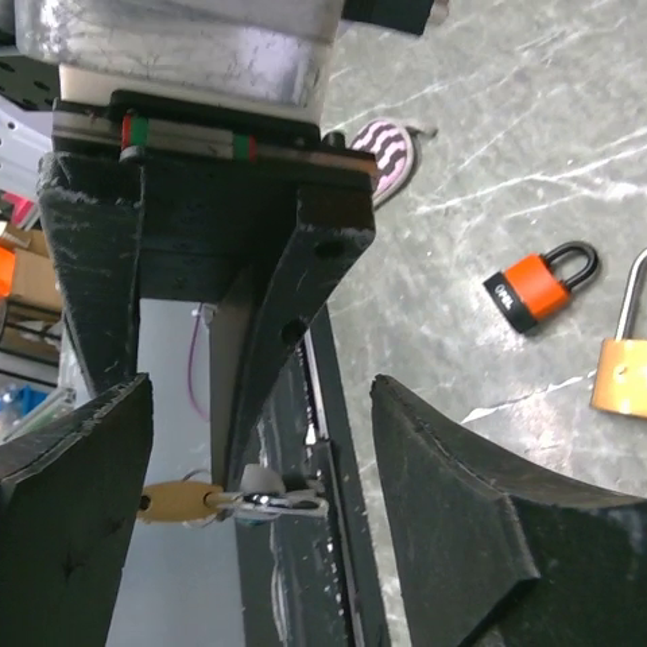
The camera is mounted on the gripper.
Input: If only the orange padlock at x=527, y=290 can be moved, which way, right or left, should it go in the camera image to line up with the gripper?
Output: left
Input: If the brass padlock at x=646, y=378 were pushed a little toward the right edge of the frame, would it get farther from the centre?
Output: yes
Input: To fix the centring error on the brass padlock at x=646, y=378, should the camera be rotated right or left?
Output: right
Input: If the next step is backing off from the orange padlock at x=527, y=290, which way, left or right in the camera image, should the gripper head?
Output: left
